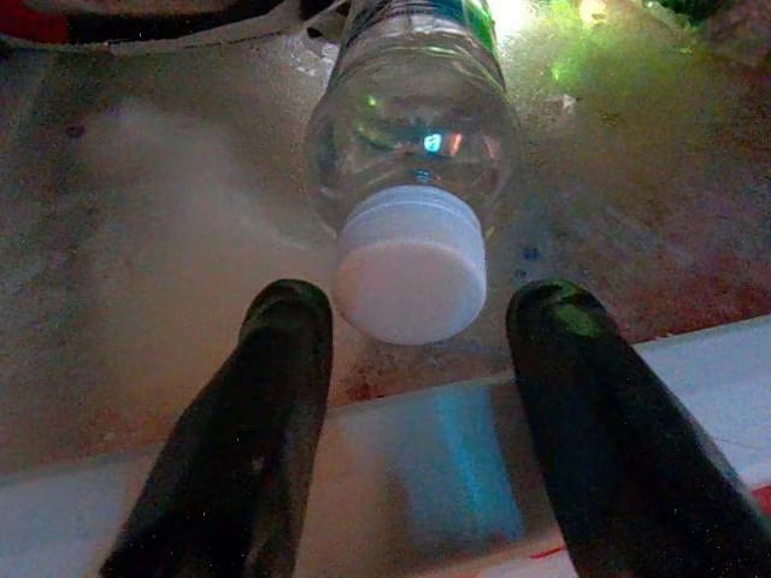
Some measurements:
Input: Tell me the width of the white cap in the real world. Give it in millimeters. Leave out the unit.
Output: 26
